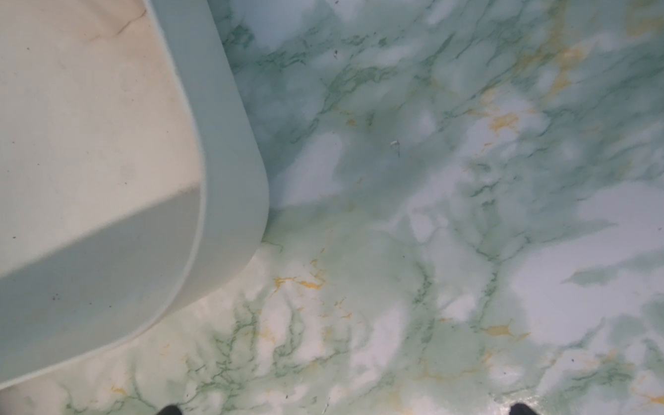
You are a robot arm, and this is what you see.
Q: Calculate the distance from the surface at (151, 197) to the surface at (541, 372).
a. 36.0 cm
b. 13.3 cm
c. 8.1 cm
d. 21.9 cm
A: d
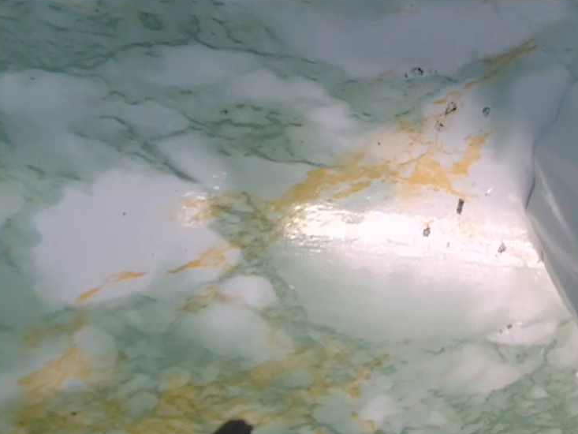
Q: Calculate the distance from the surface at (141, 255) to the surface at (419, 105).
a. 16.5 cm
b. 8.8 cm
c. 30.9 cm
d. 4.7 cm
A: b
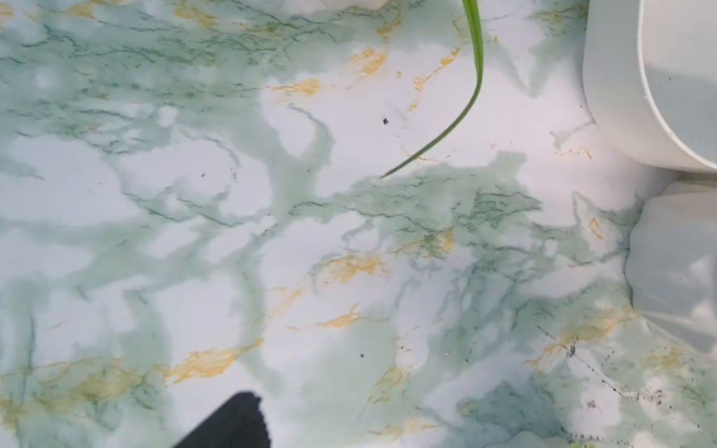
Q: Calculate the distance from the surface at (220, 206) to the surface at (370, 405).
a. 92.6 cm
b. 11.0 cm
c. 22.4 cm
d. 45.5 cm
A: b
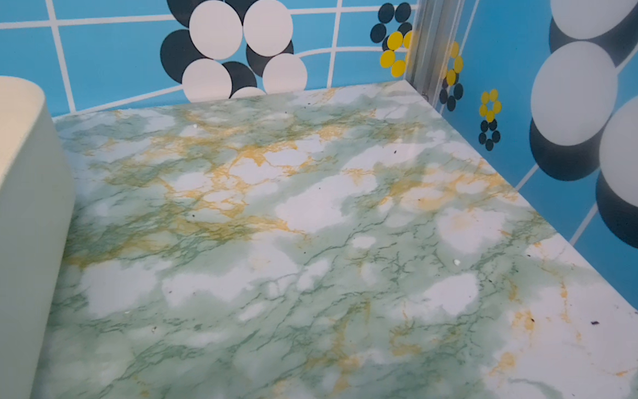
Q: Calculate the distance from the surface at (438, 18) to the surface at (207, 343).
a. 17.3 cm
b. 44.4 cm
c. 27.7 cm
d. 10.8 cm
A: b
